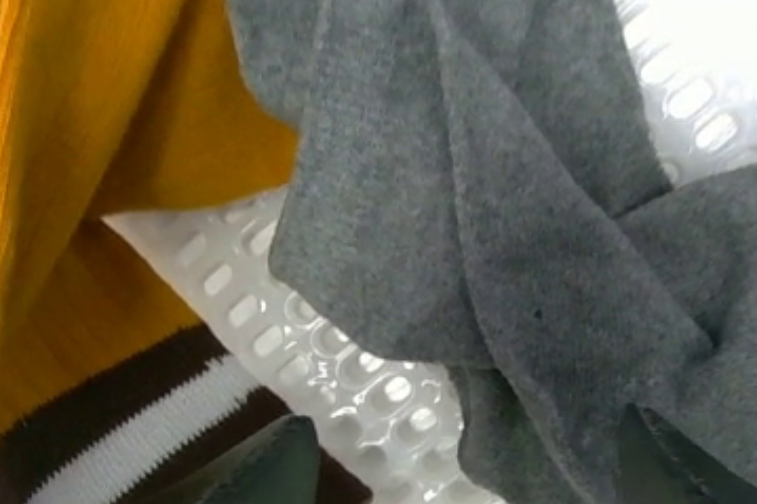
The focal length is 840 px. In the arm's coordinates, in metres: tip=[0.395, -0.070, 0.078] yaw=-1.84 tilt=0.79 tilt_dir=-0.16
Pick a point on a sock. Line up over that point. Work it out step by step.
Sock: at (62, 24)
Going straight down, the gripper lands at: (486, 404)
Gap right in the picture ~ -0.063 m
Gap up in the picture ~ 0.070 m
Picture right, in the arm's axes = (cos(yaw), sin(yaw)) = (cos(-1.84), sin(-1.84)) = (-0.266, -0.964)
Picture up, in the arm's axes = (-sin(yaw), cos(yaw)) = (0.964, -0.266)
Move = gap right * picture right + gap up * picture up = -0.063 * (-0.266, -0.964) + 0.070 * (0.964, -0.266) = (0.084, 0.042) m
Goal = tip + move = (0.395, -0.070) + (0.084, 0.042) = (0.479, -0.028) m
Length of the move = sqrt(0.084**2 + 0.042**2) = 0.094 m
Lined up already (within 0.02 m)? 0.094 >= 0.02, so no
